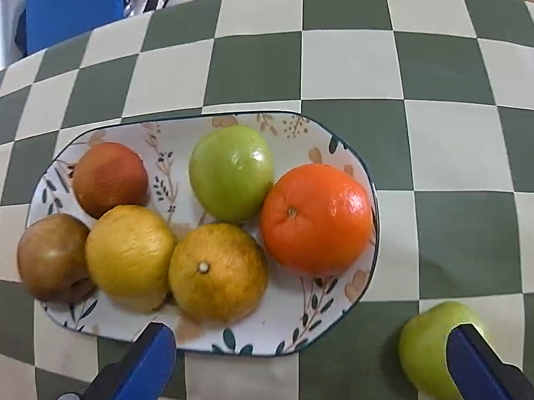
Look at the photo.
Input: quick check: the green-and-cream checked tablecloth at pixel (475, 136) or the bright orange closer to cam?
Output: the bright orange
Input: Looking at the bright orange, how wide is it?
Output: 2.4 inches
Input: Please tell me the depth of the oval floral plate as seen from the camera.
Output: 7.9 inches
